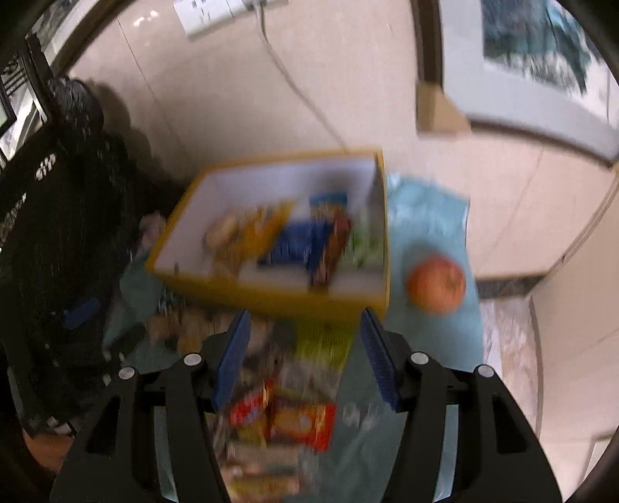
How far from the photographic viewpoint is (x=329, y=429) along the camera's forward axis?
0.728ft

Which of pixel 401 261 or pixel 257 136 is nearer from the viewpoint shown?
pixel 401 261

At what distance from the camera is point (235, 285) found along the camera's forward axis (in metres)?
0.23

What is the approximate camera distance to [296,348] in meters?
0.28

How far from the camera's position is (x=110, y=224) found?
425 mm

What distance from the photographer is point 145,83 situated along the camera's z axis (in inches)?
11.31

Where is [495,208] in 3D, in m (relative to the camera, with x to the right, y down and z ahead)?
(0.474, -0.111, 0.450)

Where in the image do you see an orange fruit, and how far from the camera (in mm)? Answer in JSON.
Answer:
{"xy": [435, 284], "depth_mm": 240}

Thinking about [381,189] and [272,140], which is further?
[272,140]

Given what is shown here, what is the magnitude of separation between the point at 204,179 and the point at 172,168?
167 millimetres

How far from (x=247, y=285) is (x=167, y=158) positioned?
427 millimetres

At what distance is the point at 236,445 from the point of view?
0.709ft

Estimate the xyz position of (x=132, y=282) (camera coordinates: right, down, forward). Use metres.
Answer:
(-0.381, 0.066, 0.417)

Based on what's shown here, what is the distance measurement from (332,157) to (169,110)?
0.34 m

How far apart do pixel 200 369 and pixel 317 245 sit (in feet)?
0.96

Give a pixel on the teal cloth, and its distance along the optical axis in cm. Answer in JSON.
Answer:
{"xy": [425, 216], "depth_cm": 35.8}

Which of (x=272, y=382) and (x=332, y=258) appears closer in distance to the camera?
(x=272, y=382)

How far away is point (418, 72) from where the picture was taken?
0.26 meters

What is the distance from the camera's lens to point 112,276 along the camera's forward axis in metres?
0.40

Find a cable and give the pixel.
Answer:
[293, 85]
